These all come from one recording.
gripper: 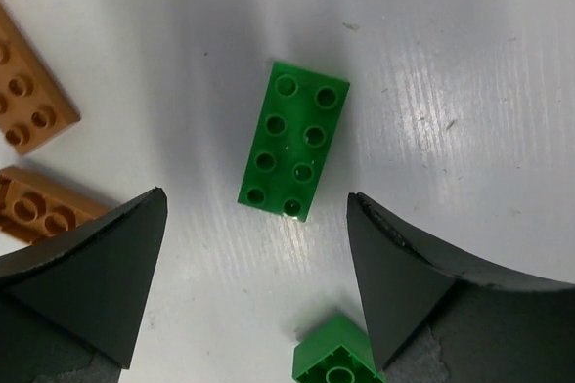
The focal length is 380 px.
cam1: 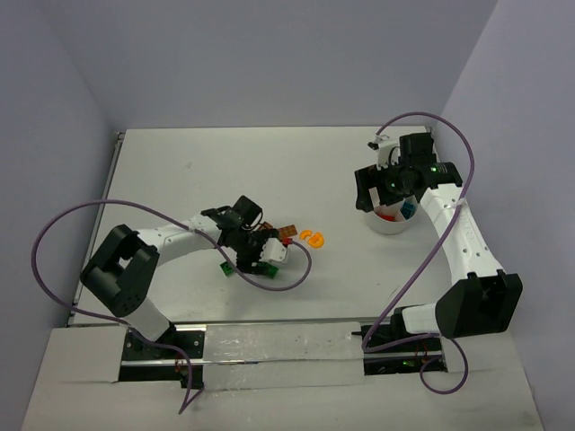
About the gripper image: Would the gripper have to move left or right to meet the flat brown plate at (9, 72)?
Left

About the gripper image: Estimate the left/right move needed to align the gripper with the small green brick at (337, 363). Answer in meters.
Right by 0.037 m

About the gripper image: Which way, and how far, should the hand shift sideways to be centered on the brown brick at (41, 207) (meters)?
Left by 0.103 m

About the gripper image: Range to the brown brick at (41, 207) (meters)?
0.180 m

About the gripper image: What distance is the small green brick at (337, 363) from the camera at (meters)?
0.174 m

